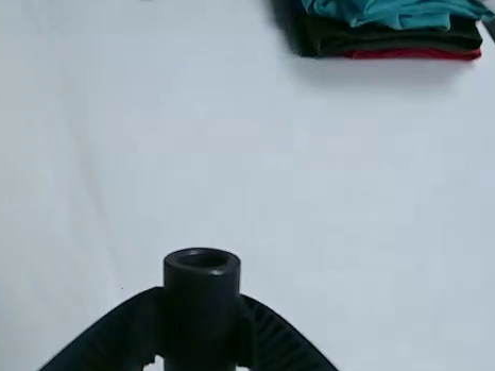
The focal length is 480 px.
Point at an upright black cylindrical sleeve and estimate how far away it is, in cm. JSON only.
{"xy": [200, 303], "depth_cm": 12.1}
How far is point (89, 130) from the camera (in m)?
0.307
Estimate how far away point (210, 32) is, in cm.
36.7
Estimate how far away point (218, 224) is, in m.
0.298
